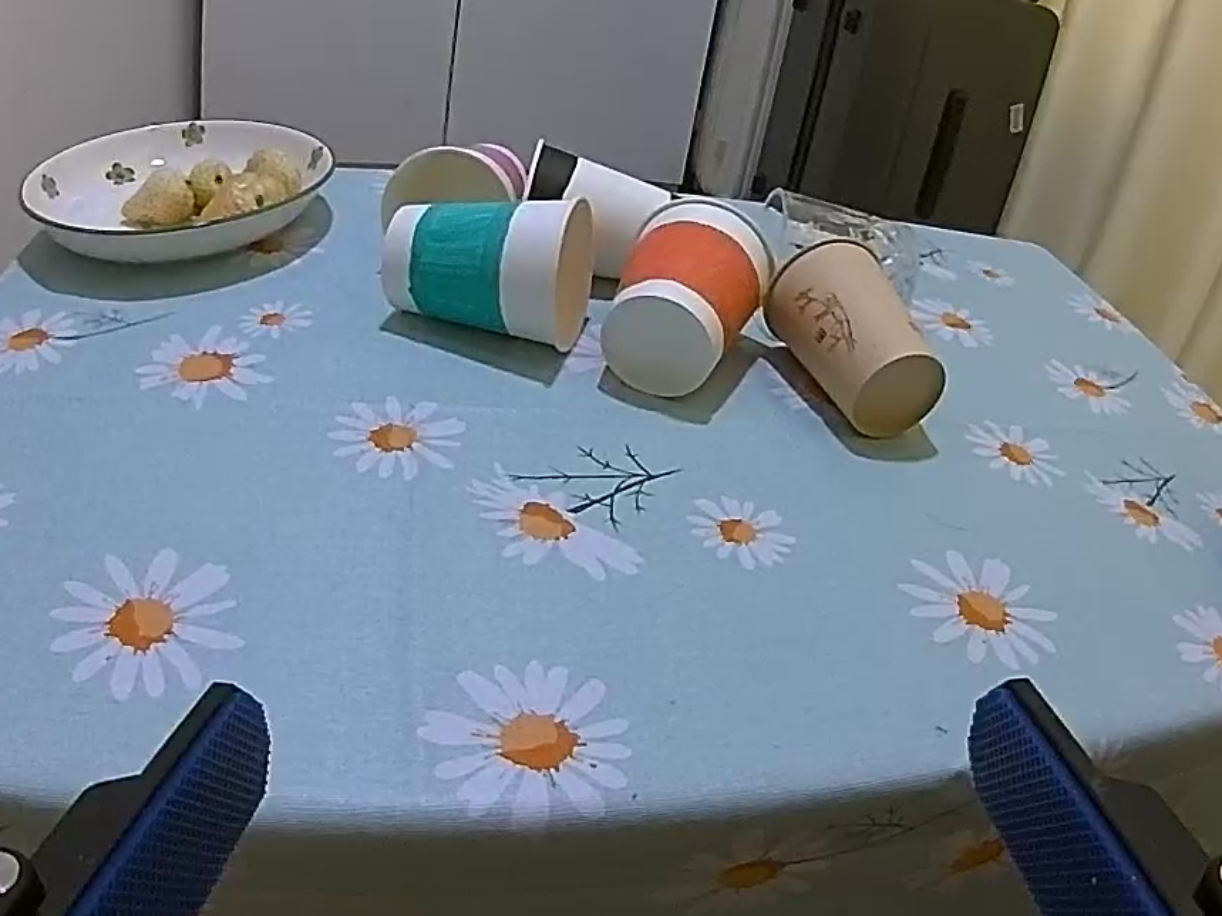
Does the orange-banded cup located at 694,276 surpass 3 centimeters in width? -> yes
depth of the teal-banded cup located at 505,269
In cm, please. Just the number. -> 39.2
Need depth of the plain brown cup located at 830,309 from the camera. In cm, please. Just the number. -> 41.4
the depth at the orange-banded cup located at 694,276 (cm)? Just the number. -> 39.6
Any idea how wide the plain brown cup located at 830,309 is (cm)? Just the number. -> 5.6
what is distance between the orange-banded cup located at 694,276 and the plain brown cup located at 830,309
In cm, please. Just the number. -> 7.0
